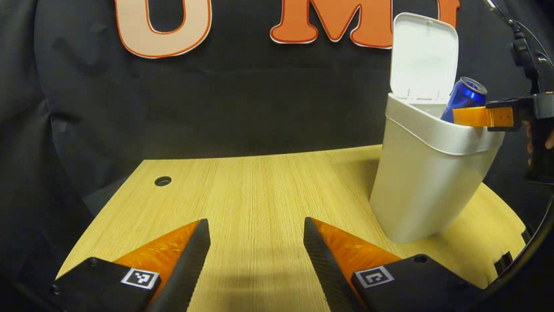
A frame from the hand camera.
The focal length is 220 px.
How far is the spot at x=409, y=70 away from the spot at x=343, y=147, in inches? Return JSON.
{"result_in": 14.1}
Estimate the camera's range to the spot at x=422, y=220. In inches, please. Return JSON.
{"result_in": 11.4}
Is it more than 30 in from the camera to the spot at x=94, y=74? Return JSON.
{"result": false}
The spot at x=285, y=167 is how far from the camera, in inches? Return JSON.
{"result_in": 23.8}
